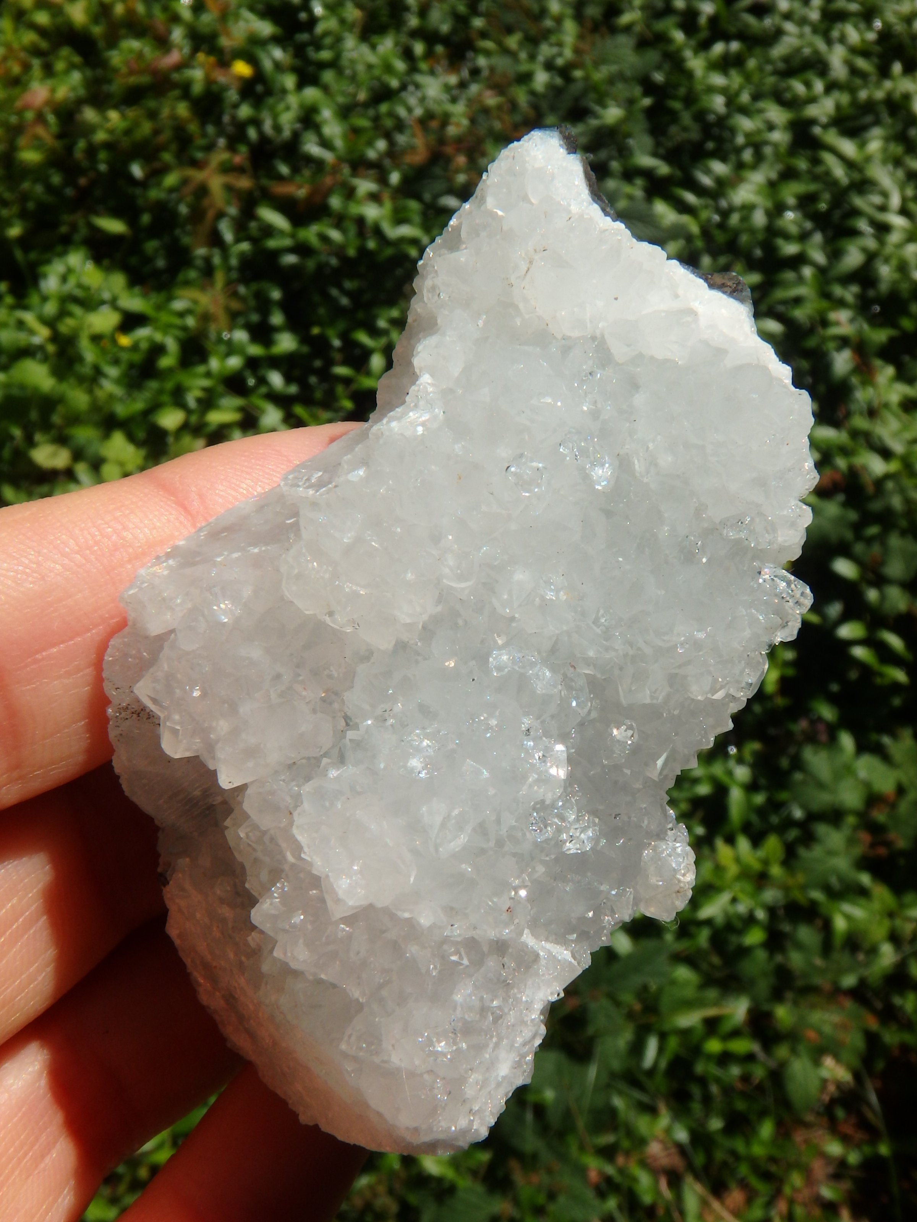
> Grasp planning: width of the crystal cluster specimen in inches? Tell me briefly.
Somewhere near 1.7 inches.
